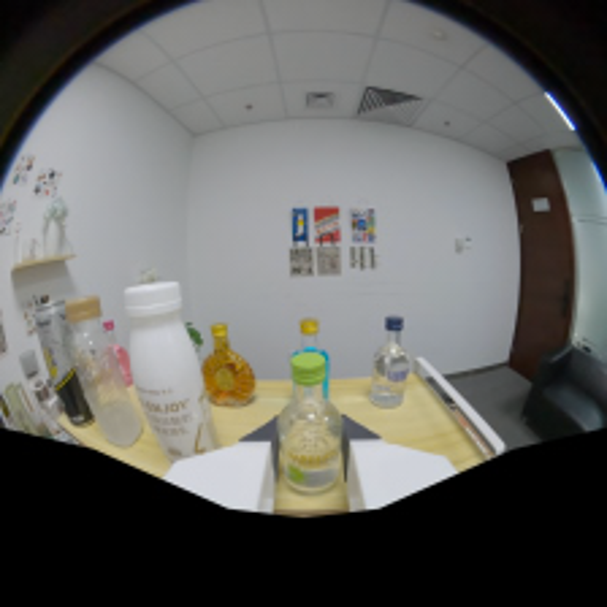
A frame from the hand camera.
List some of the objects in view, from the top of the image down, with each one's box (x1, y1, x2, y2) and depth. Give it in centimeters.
white plastic bottle: [125, 282, 217, 461], 12.0 cm
clear bottle blue cap: [385, 317, 404, 331], 22.3 cm
pink bottle: [103, 320, 133, 388], 25.6 cm
amber liquor bottle: [203, 322, 255, 406], 24.0 cm

